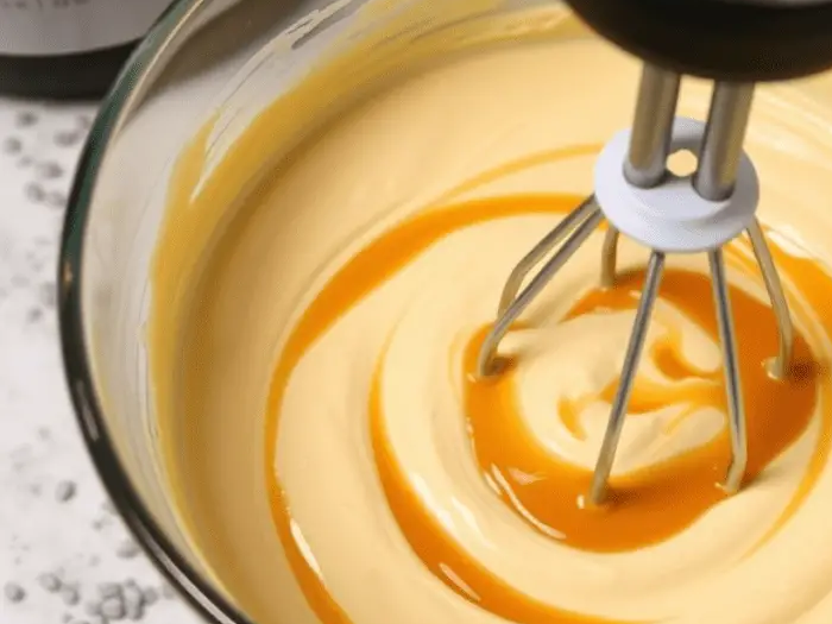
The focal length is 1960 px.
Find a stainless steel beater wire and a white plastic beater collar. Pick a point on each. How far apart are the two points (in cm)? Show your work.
Stainless steel beater wire: pixel (626, 379), depth ~ 37.9 cm
White plastic beater collar: pixel (673, 199), depth ~ 35.9 cm
Offset across the image ~ 3.4 cm
Depth offset = 37.9 - 35.9 = 2.0 cm
Straight-line distance = sqrt(offset across the image**2 + depth offset**2) = sqrt(3.4**2 + 2.0**2) = 3.9 cm
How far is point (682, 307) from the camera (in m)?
0.430
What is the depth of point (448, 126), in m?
0.457
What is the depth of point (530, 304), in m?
0.428
